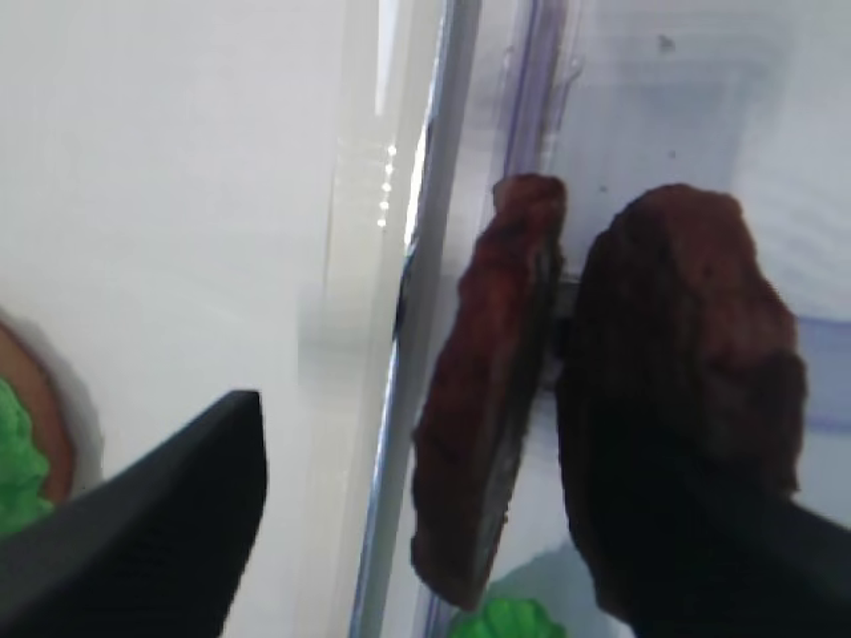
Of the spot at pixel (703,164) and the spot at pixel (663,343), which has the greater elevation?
the spot at pixel (663,343)
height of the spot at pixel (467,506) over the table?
93 millimetres
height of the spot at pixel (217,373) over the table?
0 millimetres
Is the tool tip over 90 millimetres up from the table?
no
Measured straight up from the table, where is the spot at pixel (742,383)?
94 millimetres
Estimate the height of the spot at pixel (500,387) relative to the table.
90 millimetres
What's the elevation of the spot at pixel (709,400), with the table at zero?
93 millimetres
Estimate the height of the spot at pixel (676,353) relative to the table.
87 millimetres
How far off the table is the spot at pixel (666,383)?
87 millimetres
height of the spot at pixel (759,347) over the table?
92 millimetres
